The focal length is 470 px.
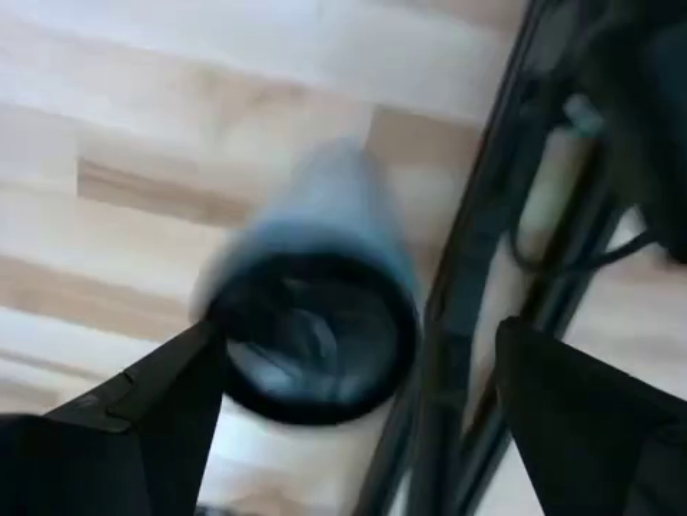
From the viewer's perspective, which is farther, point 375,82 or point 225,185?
point 225,185

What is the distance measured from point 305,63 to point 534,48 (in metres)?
0.104

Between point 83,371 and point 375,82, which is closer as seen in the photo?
point 375,82

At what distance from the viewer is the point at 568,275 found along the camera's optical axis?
0.245 meters

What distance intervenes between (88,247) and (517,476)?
1.048 ft

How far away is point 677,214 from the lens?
116mm

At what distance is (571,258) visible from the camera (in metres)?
0.244

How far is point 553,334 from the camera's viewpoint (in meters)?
0.263

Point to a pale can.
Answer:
(314, 337)

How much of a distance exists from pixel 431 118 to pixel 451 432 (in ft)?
0.499

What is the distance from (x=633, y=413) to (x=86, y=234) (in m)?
0.285

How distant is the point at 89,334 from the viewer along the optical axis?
0.297 meters

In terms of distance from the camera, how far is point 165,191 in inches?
10.14

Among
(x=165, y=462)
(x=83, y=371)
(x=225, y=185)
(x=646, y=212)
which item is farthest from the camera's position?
(x=83, y=371)

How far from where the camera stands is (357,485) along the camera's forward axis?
0.332 metres

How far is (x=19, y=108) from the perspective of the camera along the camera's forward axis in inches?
9.60

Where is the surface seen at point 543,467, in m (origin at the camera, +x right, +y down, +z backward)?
(0.037, 0.039, -0.087)

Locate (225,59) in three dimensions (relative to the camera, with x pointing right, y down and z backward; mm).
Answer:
(-59, -99, -229)
